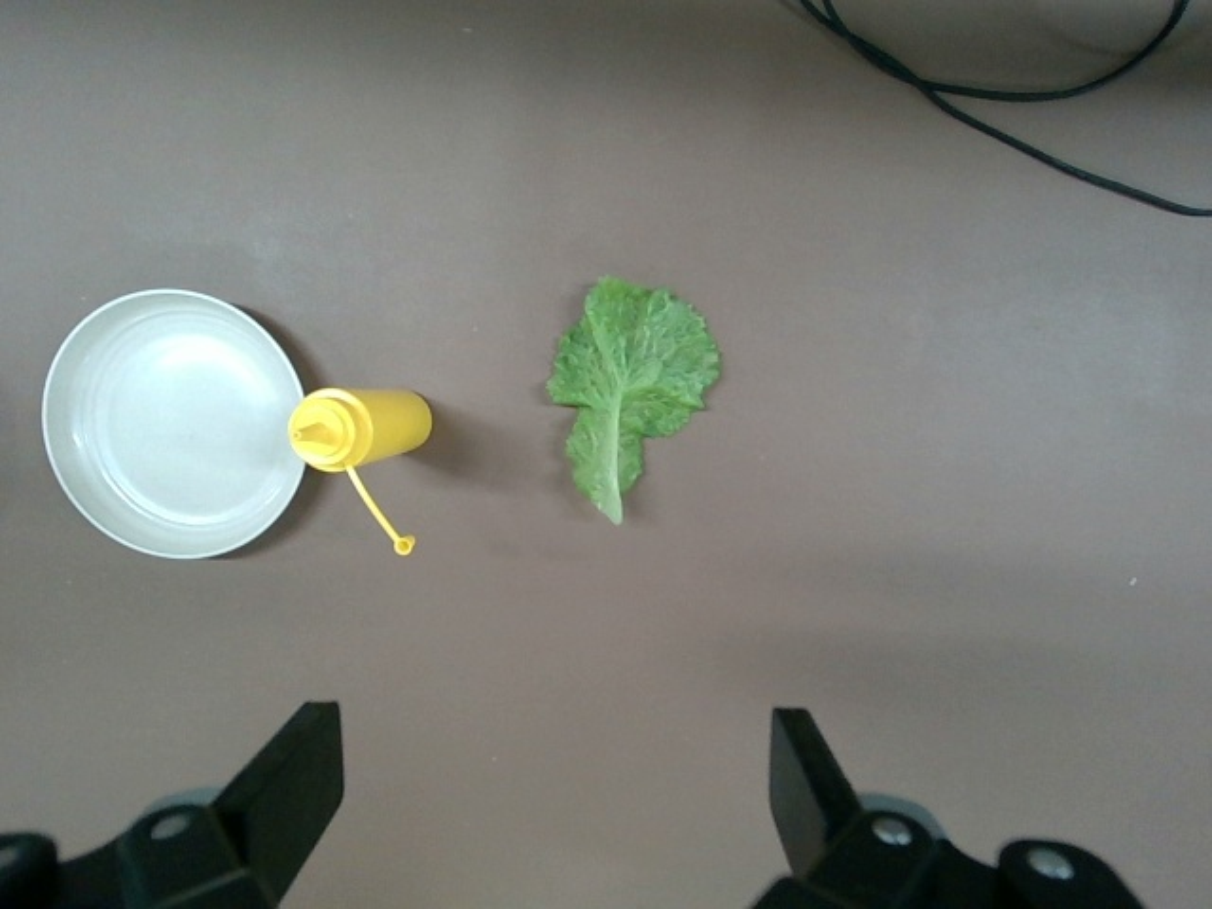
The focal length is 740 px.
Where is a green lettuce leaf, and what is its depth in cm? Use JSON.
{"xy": [637, 364], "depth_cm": 53.1}
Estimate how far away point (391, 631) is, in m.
0.573
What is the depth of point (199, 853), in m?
0.100
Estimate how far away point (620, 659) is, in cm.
57.1
